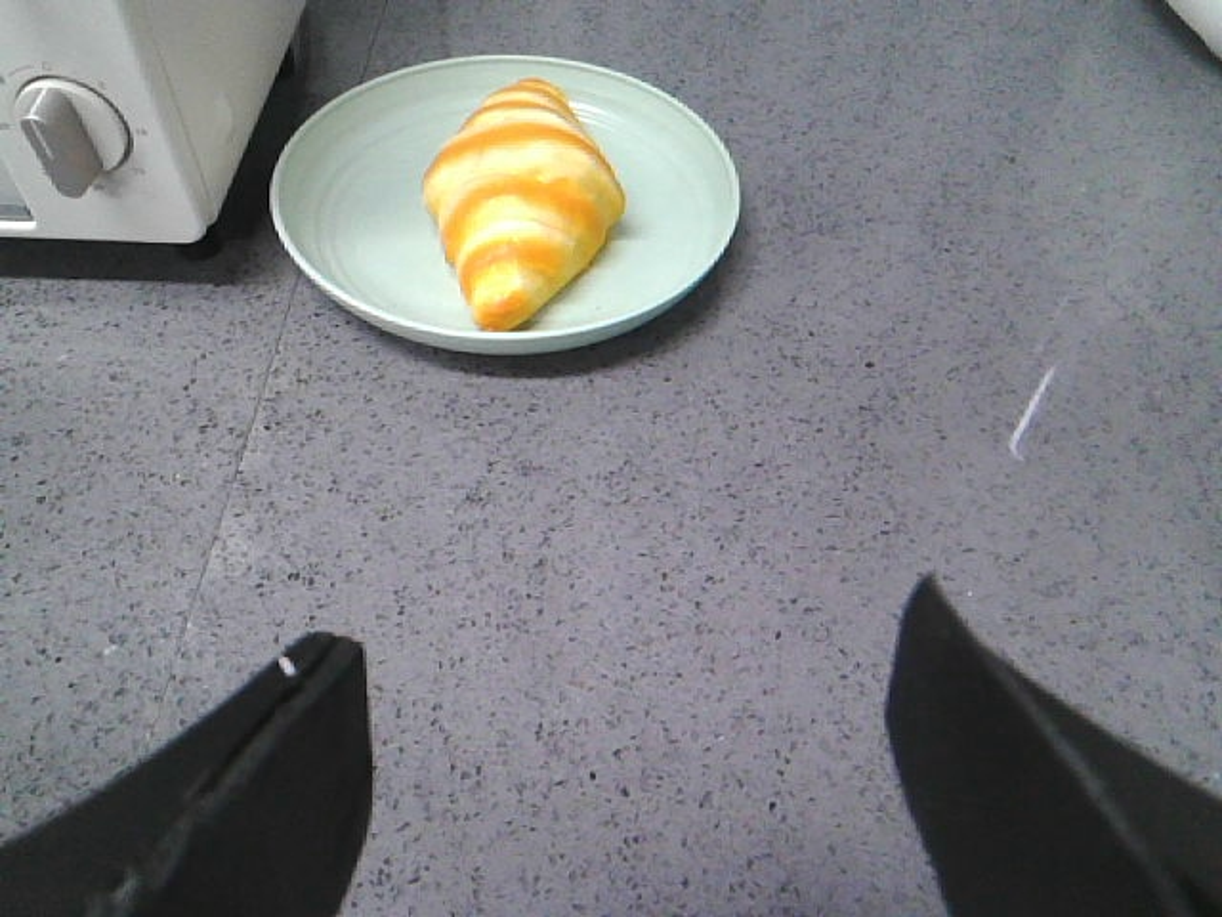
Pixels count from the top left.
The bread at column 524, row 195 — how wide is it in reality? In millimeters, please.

Close to 74 mm.

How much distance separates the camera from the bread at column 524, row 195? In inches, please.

14.5 in.

